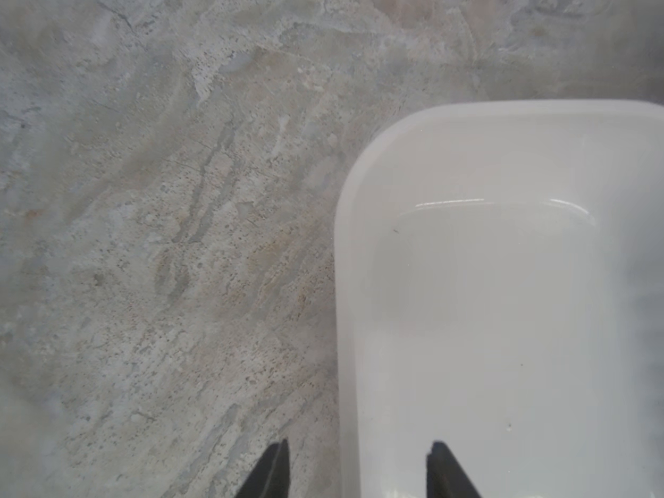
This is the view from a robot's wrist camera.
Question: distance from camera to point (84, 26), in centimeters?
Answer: 22.8

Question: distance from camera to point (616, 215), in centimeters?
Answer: 16.6

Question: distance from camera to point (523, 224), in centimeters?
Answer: 18.0

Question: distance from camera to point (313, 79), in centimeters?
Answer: 21.5

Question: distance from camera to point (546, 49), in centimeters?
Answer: 21.3

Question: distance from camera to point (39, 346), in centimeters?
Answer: 19.0

